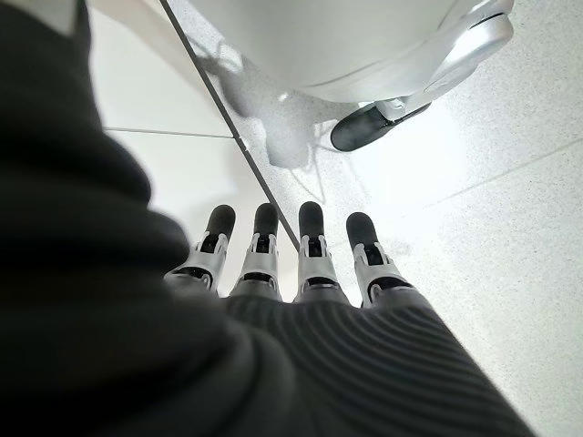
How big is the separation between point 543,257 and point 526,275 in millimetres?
43

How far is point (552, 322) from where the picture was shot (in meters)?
0.541

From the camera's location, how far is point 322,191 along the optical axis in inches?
23.78

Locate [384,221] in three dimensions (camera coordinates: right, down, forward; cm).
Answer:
(23.1, 4.1, 58.5)

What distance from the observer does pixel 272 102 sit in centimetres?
59.8

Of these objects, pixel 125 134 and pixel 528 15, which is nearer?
pixel 125 134

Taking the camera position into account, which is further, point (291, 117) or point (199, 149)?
point (291, 117)

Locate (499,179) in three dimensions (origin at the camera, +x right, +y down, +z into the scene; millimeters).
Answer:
(402, -38, 517)

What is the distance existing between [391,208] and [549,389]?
45.8cm

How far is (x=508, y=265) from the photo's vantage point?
0.543m

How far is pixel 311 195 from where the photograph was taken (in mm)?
610

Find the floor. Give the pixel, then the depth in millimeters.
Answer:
(510, 228), 529 millimeters

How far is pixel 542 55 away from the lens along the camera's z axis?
46.5cm

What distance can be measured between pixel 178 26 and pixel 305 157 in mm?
377

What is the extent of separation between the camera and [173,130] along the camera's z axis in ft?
1.211

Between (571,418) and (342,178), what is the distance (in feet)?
2.103

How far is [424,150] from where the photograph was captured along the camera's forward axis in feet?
1.769

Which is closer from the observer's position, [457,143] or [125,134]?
[125,134]
